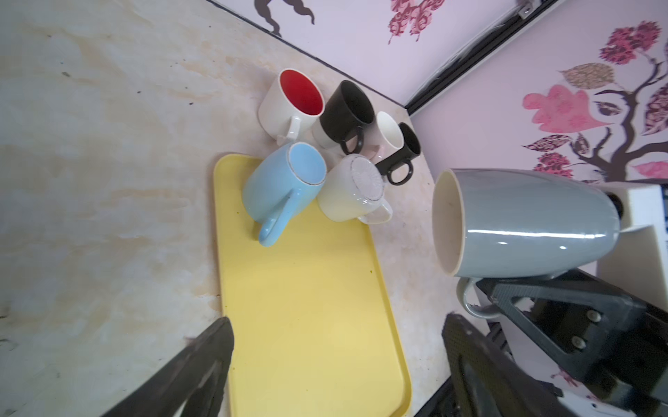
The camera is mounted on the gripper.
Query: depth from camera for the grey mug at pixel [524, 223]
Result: About 15 cm.
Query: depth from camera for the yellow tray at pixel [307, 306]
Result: About 32 cm.
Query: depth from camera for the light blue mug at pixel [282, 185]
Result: About 27 cm.
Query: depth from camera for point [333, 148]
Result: About 50 cm.
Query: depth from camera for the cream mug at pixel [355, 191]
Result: About 34 cm.
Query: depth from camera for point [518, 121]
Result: About 67 cm.
